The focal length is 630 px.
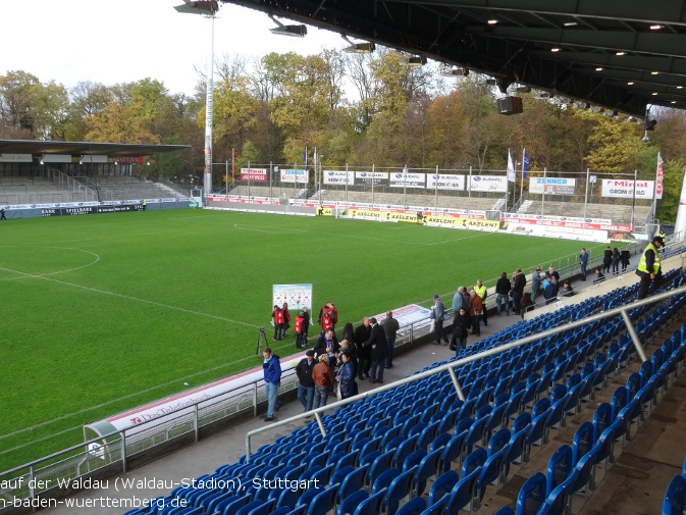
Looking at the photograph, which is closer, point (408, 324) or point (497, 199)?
point (408, 324)

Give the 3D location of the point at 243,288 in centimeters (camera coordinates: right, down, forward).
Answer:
(-378, 116, 2372)

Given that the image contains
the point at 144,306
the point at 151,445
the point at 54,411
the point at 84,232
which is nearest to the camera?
the point at 151,445

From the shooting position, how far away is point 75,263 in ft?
94.6

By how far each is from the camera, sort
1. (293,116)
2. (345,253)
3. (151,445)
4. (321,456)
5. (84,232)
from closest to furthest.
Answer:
(321,456) < (151,445) < (345,253) < (84,232) < (293,116)

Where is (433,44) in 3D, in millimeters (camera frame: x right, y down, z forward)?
(1877, -4406, 12932)

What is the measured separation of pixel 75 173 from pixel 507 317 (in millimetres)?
54627

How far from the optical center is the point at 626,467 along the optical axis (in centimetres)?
562

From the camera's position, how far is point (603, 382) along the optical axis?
27.9 ft

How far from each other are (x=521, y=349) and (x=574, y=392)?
3831 millimetres

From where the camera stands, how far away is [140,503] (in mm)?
8481

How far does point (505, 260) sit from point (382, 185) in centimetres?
2699

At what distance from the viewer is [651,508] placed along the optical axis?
4.92 m

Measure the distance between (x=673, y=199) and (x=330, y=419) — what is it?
155 ft

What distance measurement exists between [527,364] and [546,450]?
118 inches

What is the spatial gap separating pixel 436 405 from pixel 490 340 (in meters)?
5.26

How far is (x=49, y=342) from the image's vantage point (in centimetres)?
1659

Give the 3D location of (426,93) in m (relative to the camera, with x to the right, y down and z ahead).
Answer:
(9.96, -19.55, 74.49)

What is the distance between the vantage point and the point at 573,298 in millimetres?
18435

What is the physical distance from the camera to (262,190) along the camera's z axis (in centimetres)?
6613

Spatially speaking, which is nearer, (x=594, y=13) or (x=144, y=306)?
(x=594, y=13)

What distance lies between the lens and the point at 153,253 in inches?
1273

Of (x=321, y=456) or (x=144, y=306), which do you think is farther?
(x=144, y=306)
